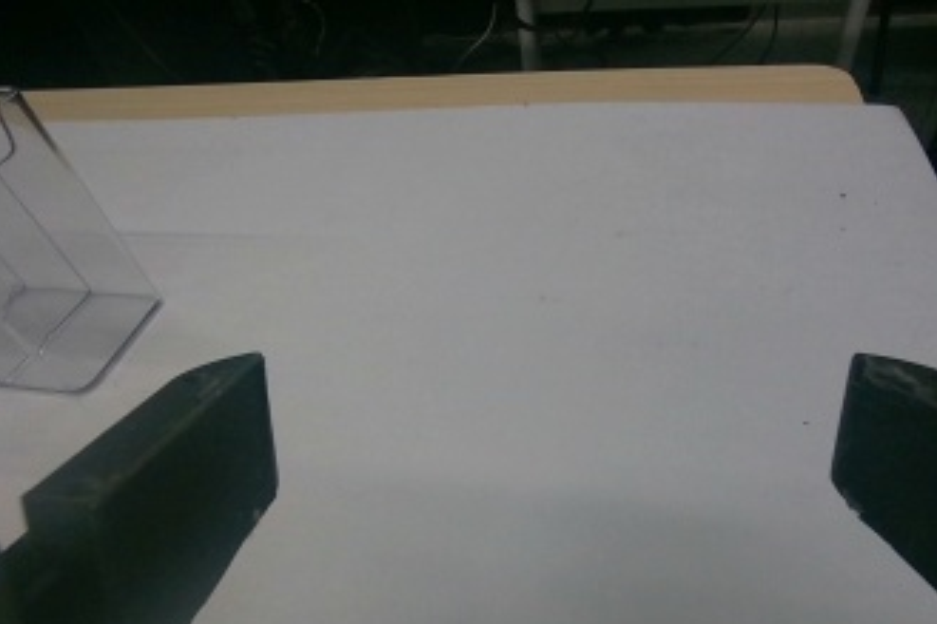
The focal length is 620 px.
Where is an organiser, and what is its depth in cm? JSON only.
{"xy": [24, 292], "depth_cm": 22.4}
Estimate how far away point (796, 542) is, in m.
0.174
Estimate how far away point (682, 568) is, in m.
0.173
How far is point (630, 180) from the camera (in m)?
0.303
